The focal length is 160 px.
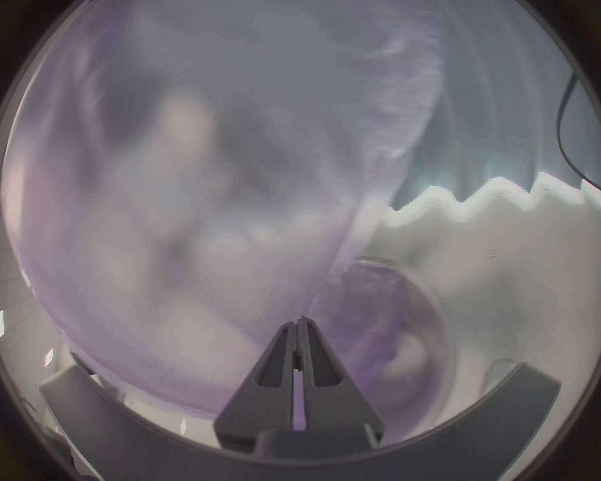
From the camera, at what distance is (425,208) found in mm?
463

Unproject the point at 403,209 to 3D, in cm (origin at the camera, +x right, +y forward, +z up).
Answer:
(35.6, 49.8, 11.2)

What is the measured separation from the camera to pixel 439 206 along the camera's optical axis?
432 millimetres

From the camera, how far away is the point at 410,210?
49.1 cm

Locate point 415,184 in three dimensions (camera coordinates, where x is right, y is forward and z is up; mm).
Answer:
(386, 456, 192)

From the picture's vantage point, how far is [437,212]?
0.43 m

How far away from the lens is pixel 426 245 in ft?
1.31

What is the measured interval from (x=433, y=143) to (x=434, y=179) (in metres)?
0.13

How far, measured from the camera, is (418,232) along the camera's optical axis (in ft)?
1.43

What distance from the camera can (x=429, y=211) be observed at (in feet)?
1.47

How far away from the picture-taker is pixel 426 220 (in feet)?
1.45

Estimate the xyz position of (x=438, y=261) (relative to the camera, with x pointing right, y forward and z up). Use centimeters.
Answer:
(37.0, 35.1, -5.3)

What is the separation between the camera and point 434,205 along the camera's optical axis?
0.45m
